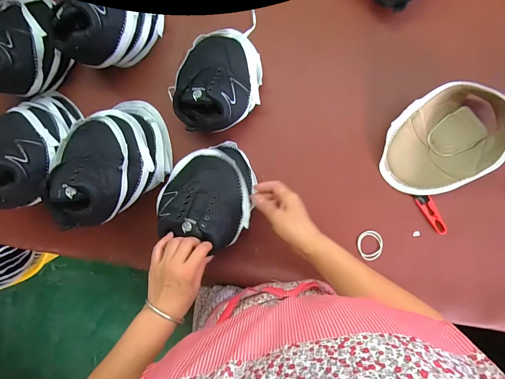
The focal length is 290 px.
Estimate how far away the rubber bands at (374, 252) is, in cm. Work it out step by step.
Edges: (369, 229), (369, 261)
Physical span parallel to the image plane ≈ 6.4 cm
Span in the image = 261 - 229 = 32 px
Distance = focal length * physical span / span in the image = 290 * 6.4 / 32 = 58.0 cm
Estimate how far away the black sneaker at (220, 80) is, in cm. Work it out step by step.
Edges: (217, 30), (217, 132)
Physical span parallel to the image plane ≈ 19.8 cm
Span in the image = 132 - 30 = 102 px
Distance = focal length * physical span / span in the image = 290 * 19.8 / 102 = 56.3 cm
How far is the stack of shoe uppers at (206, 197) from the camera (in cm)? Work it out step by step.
Edges: (211, 146), (211, 254)
Physical span parallel to the image plane ≈ 20.3 cm
Span in the image = 254 - 146 = 108 px
Distance = focal length * physical span / span in the image = 290 * 20.3 / 108 = 54.5 cm
